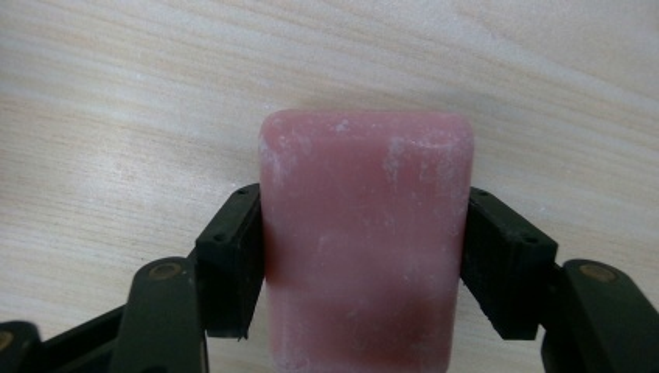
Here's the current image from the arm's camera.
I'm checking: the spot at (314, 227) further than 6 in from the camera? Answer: No
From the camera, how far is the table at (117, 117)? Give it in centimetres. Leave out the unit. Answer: 10.7
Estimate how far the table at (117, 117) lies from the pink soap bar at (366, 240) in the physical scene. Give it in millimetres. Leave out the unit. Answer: 88
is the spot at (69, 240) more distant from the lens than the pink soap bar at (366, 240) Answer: Yes
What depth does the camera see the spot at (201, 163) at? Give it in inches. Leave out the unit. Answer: 4.3
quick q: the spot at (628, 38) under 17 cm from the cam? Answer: Yes
